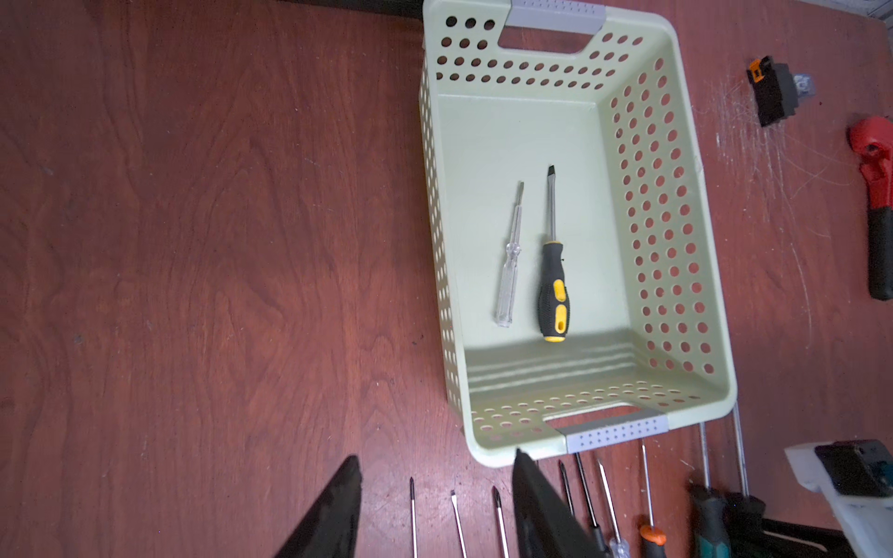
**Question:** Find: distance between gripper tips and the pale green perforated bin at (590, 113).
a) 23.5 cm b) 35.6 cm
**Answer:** b

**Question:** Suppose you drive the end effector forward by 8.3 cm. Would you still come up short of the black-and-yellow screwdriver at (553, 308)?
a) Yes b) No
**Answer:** a

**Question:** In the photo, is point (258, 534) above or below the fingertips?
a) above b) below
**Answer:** b

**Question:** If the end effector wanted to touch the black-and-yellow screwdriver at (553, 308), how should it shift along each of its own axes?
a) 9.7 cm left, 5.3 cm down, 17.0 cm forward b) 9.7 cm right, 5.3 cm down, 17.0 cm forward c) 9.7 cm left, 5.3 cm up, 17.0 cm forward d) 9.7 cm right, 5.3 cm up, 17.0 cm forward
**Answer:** b

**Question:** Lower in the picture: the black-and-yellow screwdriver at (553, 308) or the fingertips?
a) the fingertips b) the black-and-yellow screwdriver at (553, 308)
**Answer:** a

